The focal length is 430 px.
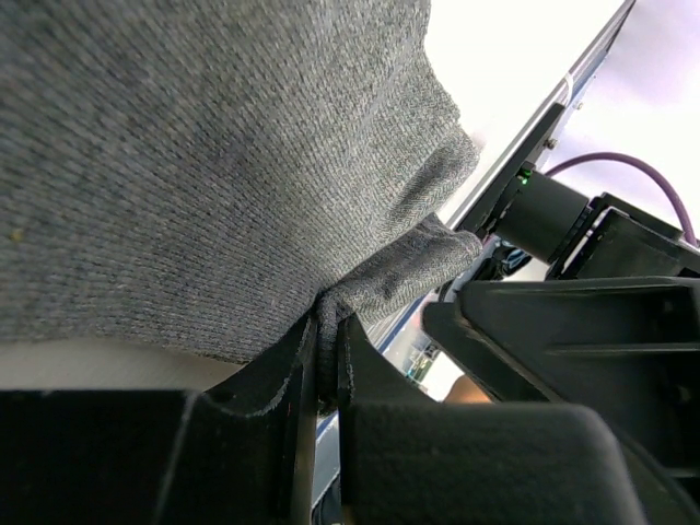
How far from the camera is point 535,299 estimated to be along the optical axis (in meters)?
0.153

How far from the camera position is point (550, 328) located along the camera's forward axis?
0.149 m

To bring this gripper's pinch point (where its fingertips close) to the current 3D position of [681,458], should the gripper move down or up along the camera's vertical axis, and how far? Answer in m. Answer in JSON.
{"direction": "down", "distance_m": 0.046}

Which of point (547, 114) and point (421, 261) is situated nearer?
point (421, 261)

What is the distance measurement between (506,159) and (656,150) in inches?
14.12

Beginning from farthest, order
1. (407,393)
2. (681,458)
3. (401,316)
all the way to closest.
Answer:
1. (401,316)
2. (681,458)
3. (407,393)

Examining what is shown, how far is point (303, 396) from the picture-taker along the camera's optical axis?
75 mm

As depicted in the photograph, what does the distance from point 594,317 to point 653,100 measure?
50.5 centimetres

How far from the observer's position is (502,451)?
3.0 centimetres

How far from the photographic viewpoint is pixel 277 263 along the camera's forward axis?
0.390 feet

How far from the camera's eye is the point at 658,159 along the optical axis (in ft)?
1.824

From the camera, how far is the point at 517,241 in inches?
14.05

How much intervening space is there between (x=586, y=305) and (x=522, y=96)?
16.3 cm

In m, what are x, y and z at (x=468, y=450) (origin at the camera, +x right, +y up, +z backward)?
(0.009, -0.013, -0.030)

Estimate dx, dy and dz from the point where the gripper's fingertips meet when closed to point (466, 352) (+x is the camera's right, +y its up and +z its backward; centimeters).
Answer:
(5.7, -2.1, -3.8)

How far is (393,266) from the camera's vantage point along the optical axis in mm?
153

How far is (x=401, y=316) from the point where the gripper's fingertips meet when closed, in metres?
0.195

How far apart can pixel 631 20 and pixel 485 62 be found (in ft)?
1.443

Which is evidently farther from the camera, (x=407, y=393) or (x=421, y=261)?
(x=421, y=261)

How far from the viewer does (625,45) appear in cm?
48.9

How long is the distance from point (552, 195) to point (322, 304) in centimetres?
26.8

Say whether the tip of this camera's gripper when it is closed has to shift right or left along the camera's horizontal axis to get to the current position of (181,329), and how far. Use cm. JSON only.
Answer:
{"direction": "left", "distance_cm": 3.5}

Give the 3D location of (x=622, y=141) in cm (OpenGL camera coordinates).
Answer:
(37.0, 16.7, -57.0)

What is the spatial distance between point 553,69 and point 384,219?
0.752 ft

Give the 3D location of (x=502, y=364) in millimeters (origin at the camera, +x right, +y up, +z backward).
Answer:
(68, -44, -187)

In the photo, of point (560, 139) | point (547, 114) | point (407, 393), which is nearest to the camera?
point (407, 393)

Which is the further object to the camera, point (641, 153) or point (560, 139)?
point (560, 139)
